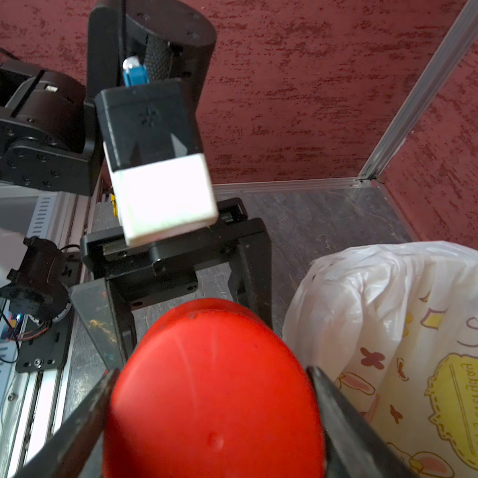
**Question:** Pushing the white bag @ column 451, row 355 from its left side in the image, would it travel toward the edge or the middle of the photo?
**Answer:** The edge

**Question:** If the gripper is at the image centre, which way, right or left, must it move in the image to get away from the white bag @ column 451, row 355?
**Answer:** Left

